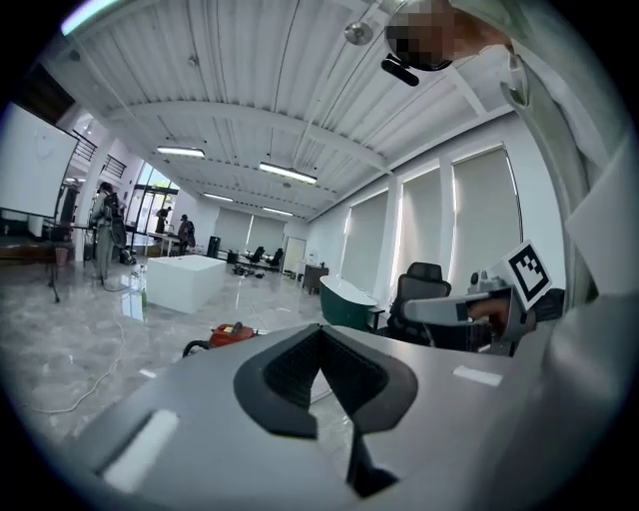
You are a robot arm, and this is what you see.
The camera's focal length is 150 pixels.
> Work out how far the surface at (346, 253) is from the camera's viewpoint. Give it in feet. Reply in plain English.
12.3 feet.
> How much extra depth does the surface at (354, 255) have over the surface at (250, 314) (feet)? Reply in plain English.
Around 4.7 feet, I think.
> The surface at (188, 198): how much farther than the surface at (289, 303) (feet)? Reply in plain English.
Roughly 4.1 feet.
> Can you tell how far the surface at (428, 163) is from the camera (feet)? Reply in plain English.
Close to 5.5 feet.
